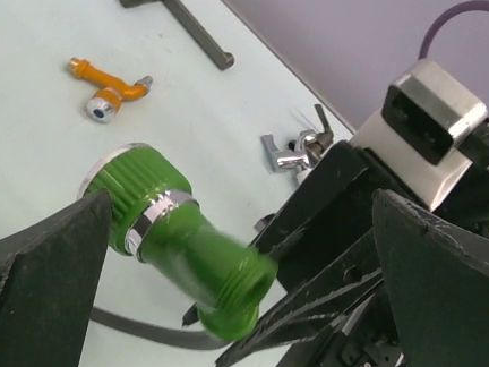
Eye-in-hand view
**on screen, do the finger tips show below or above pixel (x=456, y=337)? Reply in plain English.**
In the picture, the finger tips are above pixel (x=456, y=337).

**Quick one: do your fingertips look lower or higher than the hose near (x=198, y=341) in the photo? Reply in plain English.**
The fingertips are higher in the photo.

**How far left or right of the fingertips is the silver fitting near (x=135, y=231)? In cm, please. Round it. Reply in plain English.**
The sideways correction needed to align the end effector with the silver fitting near (x=135, y=231) is 4 centimetres to the left.

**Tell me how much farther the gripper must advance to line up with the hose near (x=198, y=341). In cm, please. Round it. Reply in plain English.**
Along where the gripper points, the separation between its tips and the hose near (x=198, y=341) is 7 centimetres.

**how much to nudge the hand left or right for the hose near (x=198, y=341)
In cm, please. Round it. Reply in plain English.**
The side offset from the fingertips to the hose near (x=198, y=341) works out to 5 centimetres to the left.

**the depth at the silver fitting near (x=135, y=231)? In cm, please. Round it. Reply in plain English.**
The range from the camera to the silver fitting near (x=135, y=231) is 16 centimetres.

